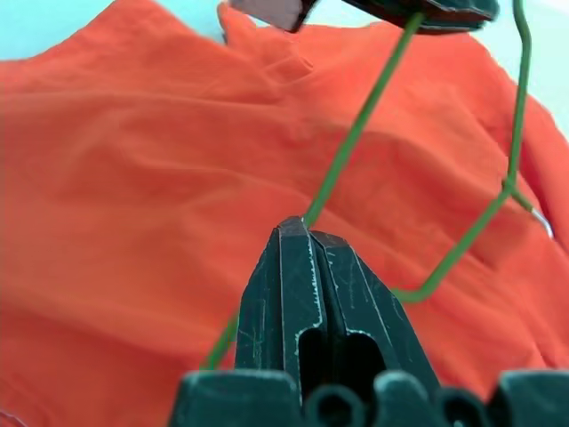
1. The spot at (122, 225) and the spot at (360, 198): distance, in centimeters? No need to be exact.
around 12 cm
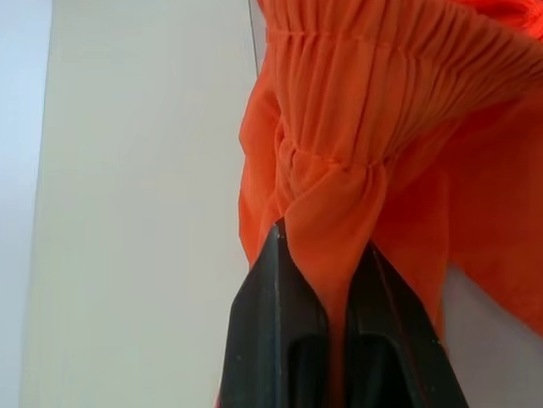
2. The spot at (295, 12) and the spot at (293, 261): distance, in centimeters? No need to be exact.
around 4 cm
